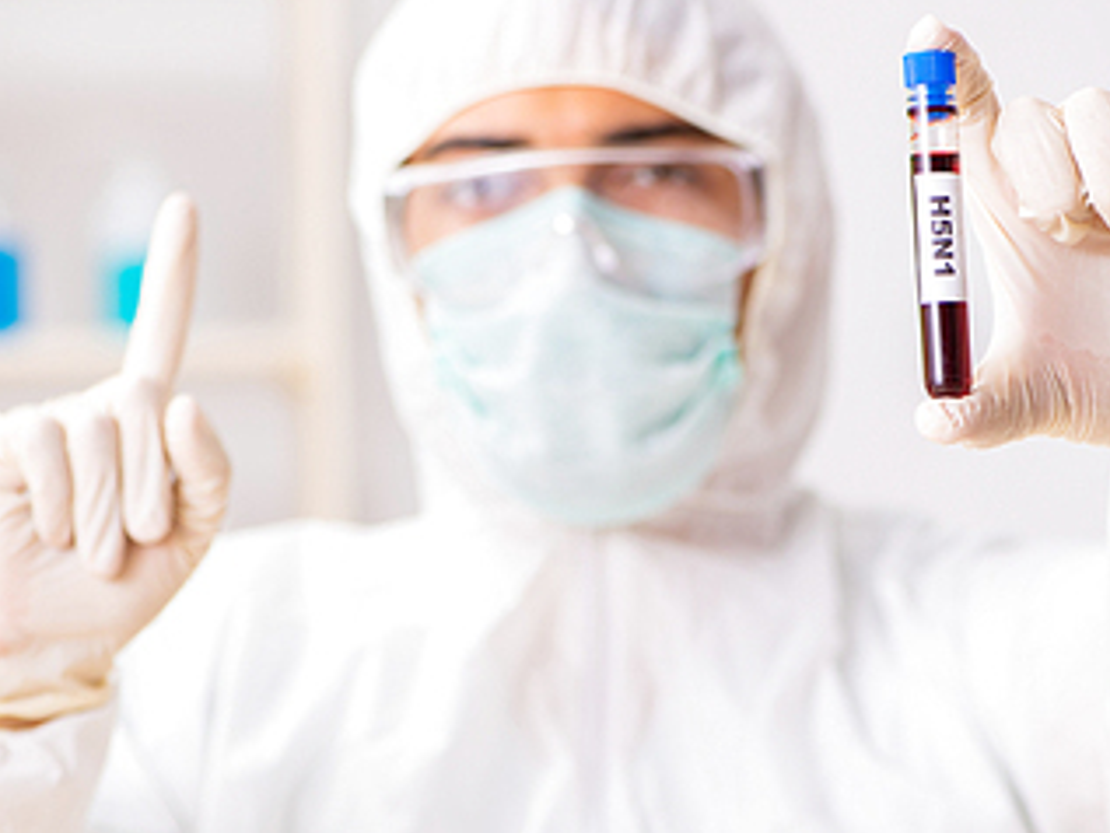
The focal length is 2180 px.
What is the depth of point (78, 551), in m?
0.746
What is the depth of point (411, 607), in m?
0.910
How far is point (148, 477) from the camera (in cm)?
73.7
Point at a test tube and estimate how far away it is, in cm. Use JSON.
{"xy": [940, 222], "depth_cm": 63.4}
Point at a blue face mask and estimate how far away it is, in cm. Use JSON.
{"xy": [586, 355], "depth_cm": 86.7}
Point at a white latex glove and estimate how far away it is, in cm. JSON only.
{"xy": [78, 519], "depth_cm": 73.9}
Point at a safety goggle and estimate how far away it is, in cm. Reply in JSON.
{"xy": [597, 173], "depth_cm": 89.4}
